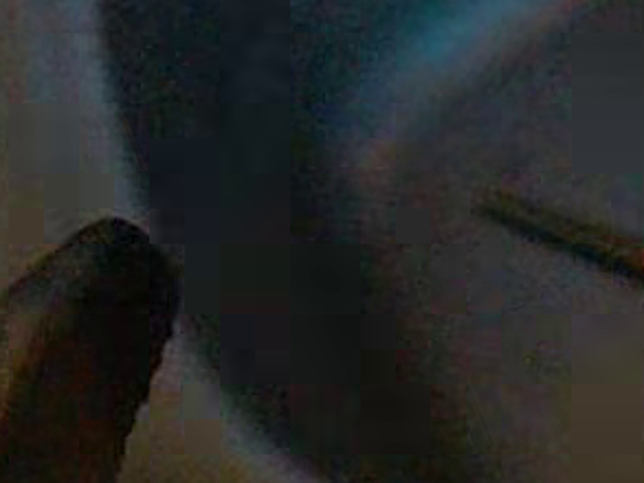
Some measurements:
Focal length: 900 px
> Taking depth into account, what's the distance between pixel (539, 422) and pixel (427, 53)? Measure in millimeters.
Roughly 183 millimeters.
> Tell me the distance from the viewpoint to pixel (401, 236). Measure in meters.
0.362 meters, roughly.
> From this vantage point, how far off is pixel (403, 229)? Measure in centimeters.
Roughly 36.5 centimeters.
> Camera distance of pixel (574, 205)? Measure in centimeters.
Around 36.0 centimeters.
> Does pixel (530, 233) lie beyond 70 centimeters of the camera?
No
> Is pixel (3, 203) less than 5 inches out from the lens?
No
